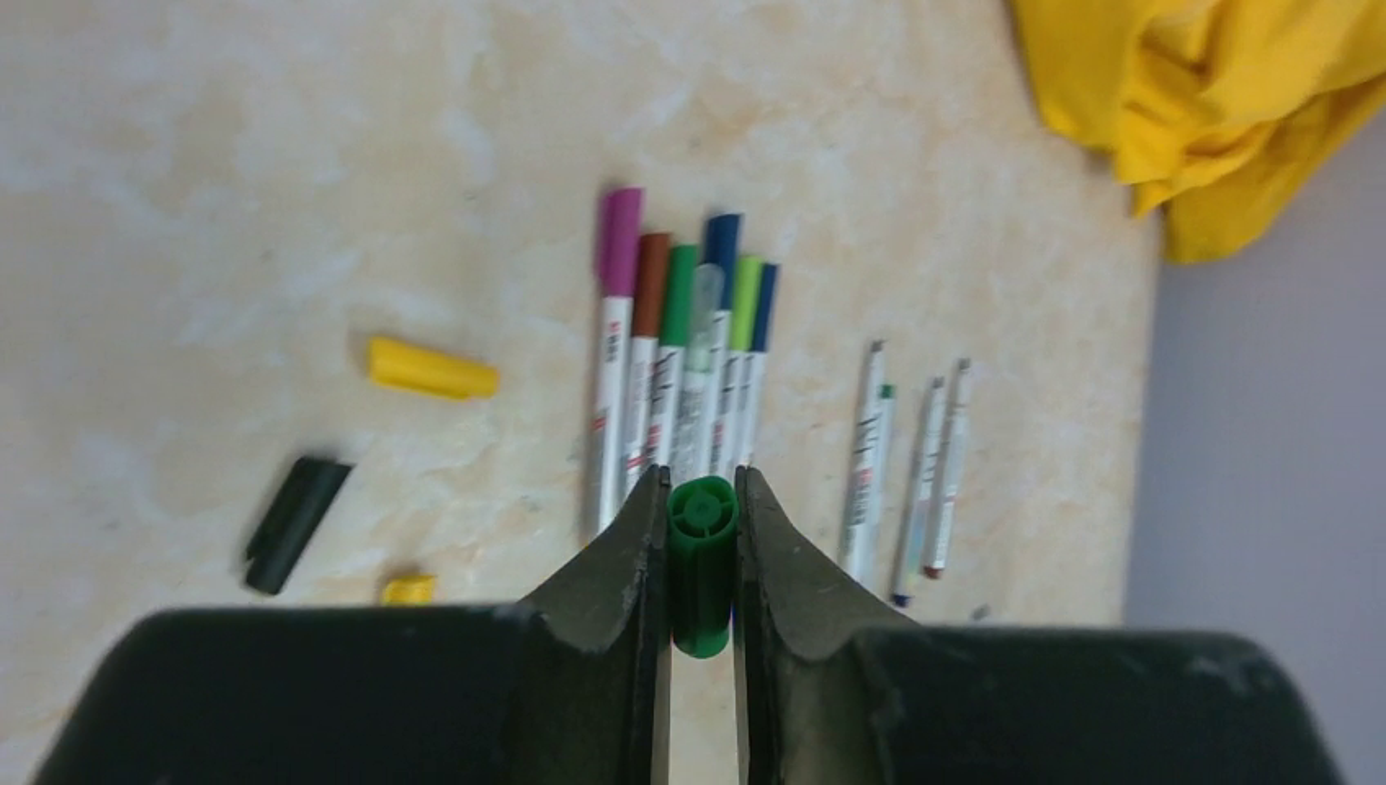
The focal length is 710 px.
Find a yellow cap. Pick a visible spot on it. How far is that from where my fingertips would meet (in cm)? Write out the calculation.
Where the fingertips would meet: at (704, 484), depth ≈ 14.9 cm
Yellow cap: at (415, 368), depth ≈ 21.7 cm
Ahead = object depth − fingertip depth = 21.7 − 14.9 = 6.8 cm
Right of the fingertips ≈ -8.9 cm
Down from the fingertips ≈ -2.7 cm
Total distance = √(ahead² + right² + down²) = √(6.8² + (-8.9)² + (-2.7)²) = 11.5 cm
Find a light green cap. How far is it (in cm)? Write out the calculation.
Position in the image: (747, 265)
Opposite edges: (738, 348), (750, 256)
Span in the image = √((750 − 738)² + (348 − 256)²) = 93 px
Physical span ≈ 4.0 cm
Distance = focal length × physical span ÷ span in the image = 710 × 4.0 ÷ 93 = 30.5 cm
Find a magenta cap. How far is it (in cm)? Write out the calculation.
Position in the image: (623, 200)
Opposite edges: (615, 294), (624, 188)
Span in the image = √((624 − 615)² + (294 − 188)²) = 106 px
Physical span ≈ 3.9 cm
Distance = focal length × physical span ÷ span in the image = 710 × 3.9 ÷ 106 = 26.1 cm
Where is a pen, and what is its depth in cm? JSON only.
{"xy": [651, 273], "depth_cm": 27.2}
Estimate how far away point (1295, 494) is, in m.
0.618
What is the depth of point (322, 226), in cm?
20.7
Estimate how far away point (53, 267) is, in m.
0.170
